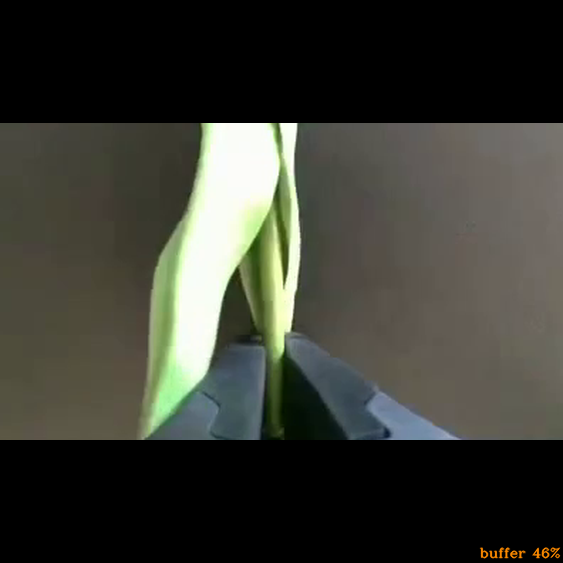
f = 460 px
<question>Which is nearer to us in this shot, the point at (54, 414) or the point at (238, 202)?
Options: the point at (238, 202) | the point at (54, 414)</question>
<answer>the point at (238, 202)</answer>
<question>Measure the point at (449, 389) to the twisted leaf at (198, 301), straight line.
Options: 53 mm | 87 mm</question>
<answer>87 mm</answer>
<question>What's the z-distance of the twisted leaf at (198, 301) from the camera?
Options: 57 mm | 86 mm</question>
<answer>86 mm</answer>
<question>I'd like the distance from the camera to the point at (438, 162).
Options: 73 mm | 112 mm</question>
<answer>112 mm</answer>
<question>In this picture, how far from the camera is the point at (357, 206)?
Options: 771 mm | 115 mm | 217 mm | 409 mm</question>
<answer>115 mm</answer>
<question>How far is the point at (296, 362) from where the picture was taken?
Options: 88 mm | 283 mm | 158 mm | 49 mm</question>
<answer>88 mm</answer>
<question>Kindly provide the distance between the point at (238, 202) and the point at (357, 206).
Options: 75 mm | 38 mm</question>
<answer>38 mm</answer>
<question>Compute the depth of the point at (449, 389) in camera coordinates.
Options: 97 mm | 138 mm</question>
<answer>138 mm</answer>
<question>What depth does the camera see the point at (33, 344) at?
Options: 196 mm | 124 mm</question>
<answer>124 mm</answer>
